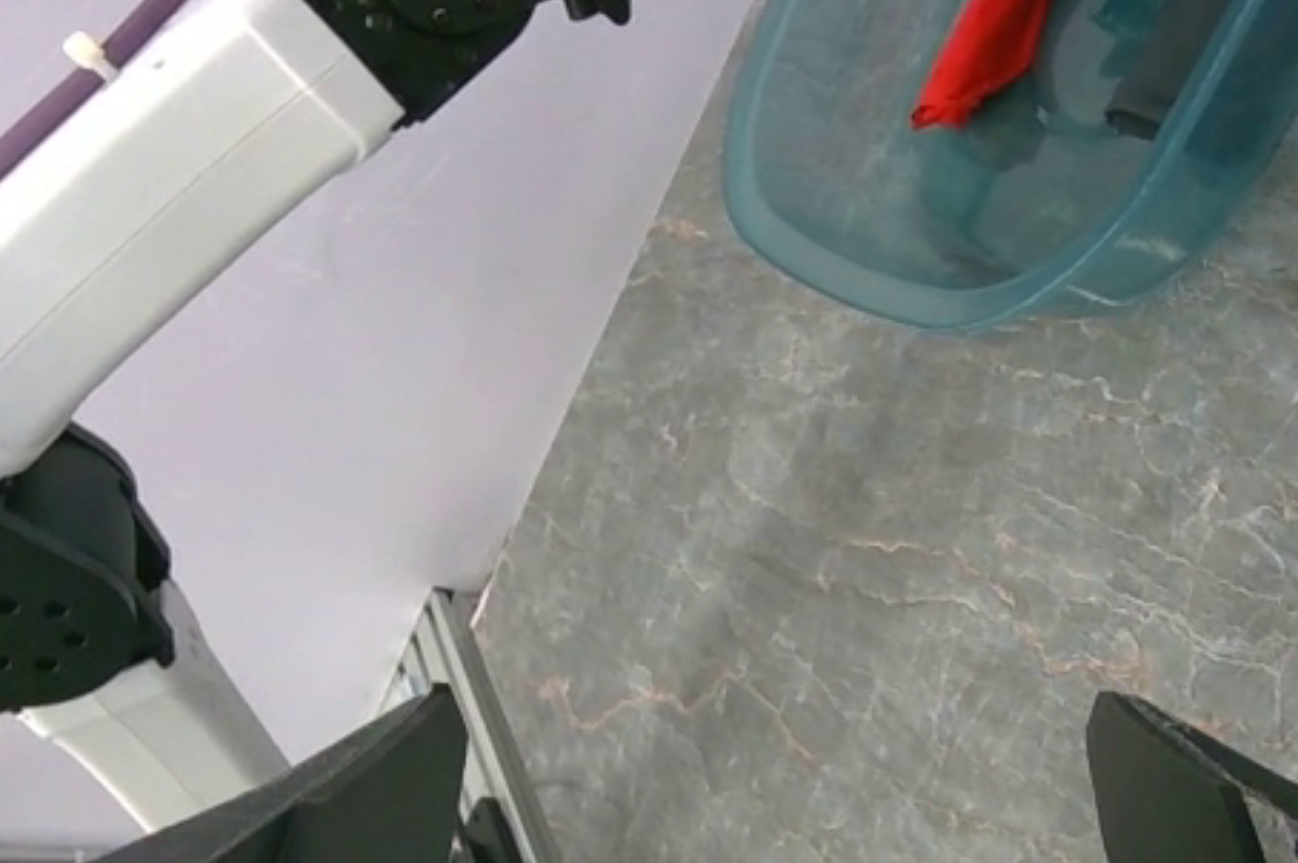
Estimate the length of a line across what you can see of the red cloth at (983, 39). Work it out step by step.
True span ≈ 3.4 cm
Edge pixels: (956, 26), (1030, 62)
Apparent span = sqrt((1030 - 956)^2 + (62 - 26)^2) = 82 px
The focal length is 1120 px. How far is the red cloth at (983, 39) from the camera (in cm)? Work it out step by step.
Distance = focal length * true span / apparent span = 1120 * 3.4 / 82 = 46.4 cm
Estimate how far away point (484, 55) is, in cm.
32.6
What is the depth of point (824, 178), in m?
0.446
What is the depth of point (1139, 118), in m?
0.359
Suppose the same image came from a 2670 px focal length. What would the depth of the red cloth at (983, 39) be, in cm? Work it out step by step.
Distance = focal length * true span / apparent span = 2670 * 3.4 / 82 = 110.7 cm
